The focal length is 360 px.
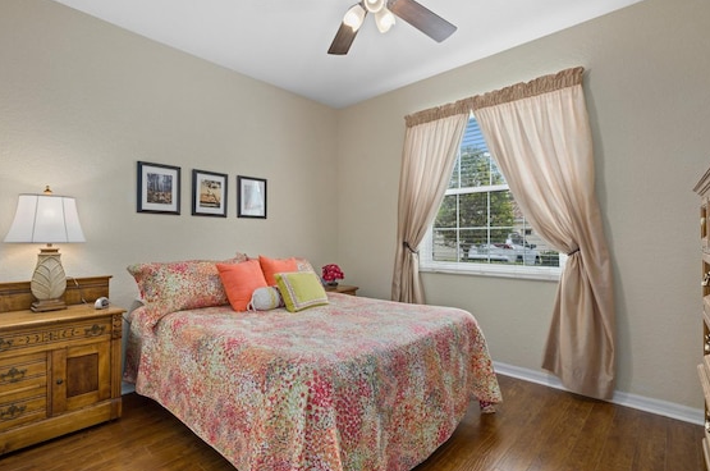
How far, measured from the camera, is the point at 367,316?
2.30m

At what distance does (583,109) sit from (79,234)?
3.65 meters

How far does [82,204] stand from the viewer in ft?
8.22

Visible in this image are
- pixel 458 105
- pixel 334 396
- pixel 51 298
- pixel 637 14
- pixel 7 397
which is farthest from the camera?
pixel 458 105

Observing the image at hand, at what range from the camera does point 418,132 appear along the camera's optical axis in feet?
12.3

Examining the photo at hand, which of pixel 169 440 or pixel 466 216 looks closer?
pixel 169 440

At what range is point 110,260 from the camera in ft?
8.60

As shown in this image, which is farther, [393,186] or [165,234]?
[393,186]

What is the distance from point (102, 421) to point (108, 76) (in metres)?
2.48

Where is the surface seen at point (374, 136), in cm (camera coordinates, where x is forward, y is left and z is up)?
(420, -21, 115)

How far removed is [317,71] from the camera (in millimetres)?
3549

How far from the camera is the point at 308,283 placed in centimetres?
271

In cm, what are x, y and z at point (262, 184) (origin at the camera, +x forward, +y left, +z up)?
(370, 97, 52)

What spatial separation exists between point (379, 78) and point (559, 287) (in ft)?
8.52

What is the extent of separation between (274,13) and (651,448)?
3.69 m

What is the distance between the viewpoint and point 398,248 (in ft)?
12.5

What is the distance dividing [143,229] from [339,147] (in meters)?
2.54

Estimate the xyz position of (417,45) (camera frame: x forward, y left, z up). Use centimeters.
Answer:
(314, -52, 162)

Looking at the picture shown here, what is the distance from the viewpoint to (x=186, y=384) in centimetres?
194

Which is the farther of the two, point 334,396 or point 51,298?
point 51,298

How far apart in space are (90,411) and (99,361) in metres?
0.30

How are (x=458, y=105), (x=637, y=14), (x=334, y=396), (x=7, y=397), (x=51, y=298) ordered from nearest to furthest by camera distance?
(x=334, y=396) < (x=7, y=397) < (x=51, y=298) < (x=637, y=14) < (x=458, y=105)

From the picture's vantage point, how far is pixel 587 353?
269 centimetres
